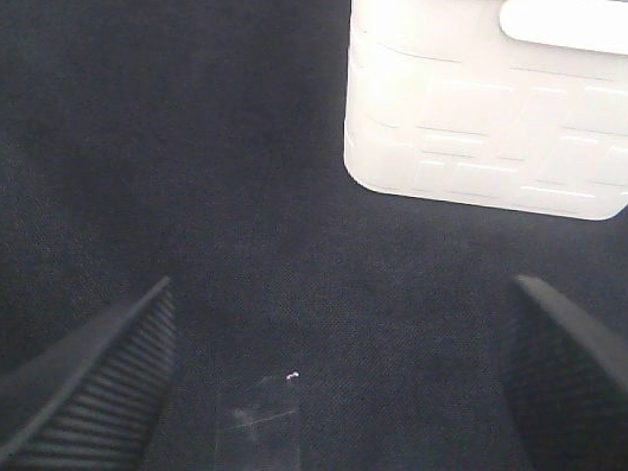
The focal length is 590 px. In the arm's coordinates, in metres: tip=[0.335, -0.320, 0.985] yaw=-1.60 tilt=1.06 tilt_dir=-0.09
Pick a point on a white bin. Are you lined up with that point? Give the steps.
White bin: pixel (493, 139)
Spot straight below the gripper: below the picture
Offset right in the picture: about 0.119 m
Offset up in the picture: about 0.197 m
Picture right, in the arm's axes = (cos(yaw), sin(yaw)) = (cos(-1.60), sin(-1.60)) = (-0.029, -1.000)
Picture up, in the arm's axes = (-sin(yaw), cos(yaw)) = (1.000, -0.029)
Move = offset right * picture right + offset up * picture up = 0.119 * (-0.029, -1.000) + 0.197 * (1.000, -0.029) = (0.194, -0.125) m
New position = tip + move = (0.335, -0.320) + (0.194, -0.125) = (0.529, -0.445) m
Distance to move = sqrt(0.194^2 + (-0.125)^2) = 0.231 m
Lined up (within 0.02 m)? 0.231 >= 0.02, so no
